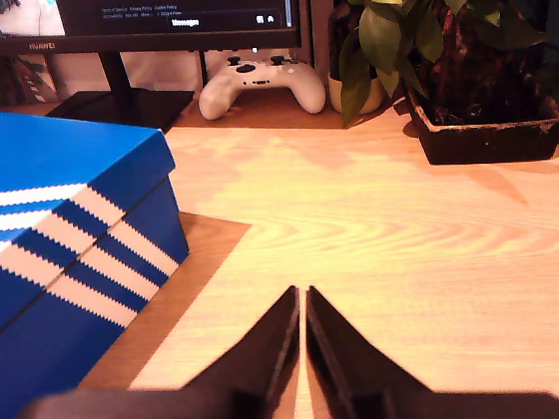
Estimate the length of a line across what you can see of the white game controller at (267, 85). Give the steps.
True size ≈ 14.9 cm
Endpoints: (203, 89), (321, 82)
Size in the image = √((321 − 203)² + (89 − 82)²) = 118 px
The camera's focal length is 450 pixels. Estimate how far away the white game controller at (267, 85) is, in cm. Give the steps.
Depth = focal length × true size ÷ size in the image = 450 × 14.9 ÷ 118 = 56.8 cm
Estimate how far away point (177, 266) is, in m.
0.357
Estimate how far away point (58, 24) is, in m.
0.469
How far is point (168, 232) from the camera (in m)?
0.336
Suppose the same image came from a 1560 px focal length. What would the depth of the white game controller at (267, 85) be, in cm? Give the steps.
Depth = focal length × true size ÷ size in the image = 1560 × 14.9 ÷ 118 = 197.0 cm
